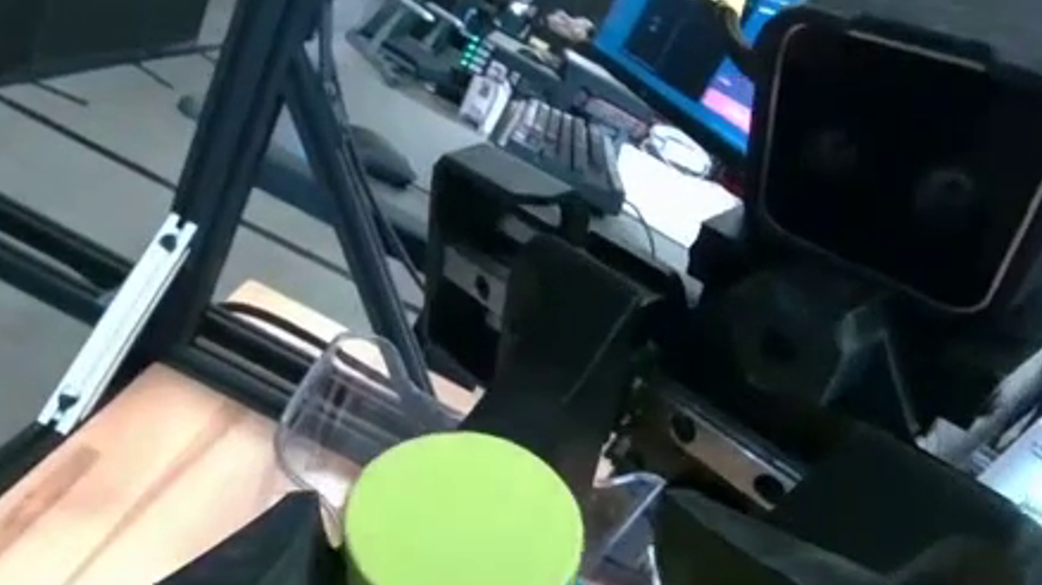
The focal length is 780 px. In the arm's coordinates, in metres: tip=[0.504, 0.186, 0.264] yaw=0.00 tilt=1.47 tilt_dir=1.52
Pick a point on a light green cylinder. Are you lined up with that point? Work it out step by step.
Light green cylinder: at (462, 519)
Going straight down, the gripper lands at: (508, 523)
Error right in the image: about -0.010 m
Error up in the image: about -0.011 m
Image right, in the arm's axes = (cos(yaw), sin(yaw)) = (cos(0.00), sin(0.00)) = (1.000, 0.000)
Image up, in the arm's axes = (-sin(yaw), cos(yaw)) = (0.000, 1.000)
Move = error right * image right + error up * image up = -0.010 * (1.000, 0.000) + (-0.011) * (0.000, 1.000) = (-0.010, -0.011) m
Goal = tip + move = (0.504, 0.186) + (-0.010, -0.011) = (0.494, 0.175) m
Length of the move = sqrt((-0.010)^2 + (-0.011)^2) = 0.015 m
Lined up (within 0.02 m)? 0.015 < 0.02, so yes
